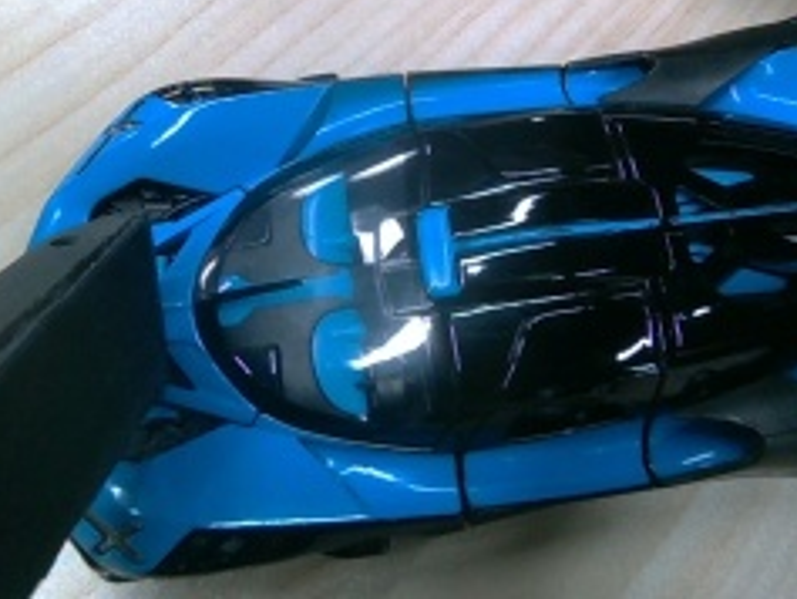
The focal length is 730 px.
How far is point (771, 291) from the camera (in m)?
0.093
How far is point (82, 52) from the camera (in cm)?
13.9
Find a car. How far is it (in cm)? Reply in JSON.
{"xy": [502, 264], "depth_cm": 9.5}
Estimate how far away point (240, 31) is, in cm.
14.2
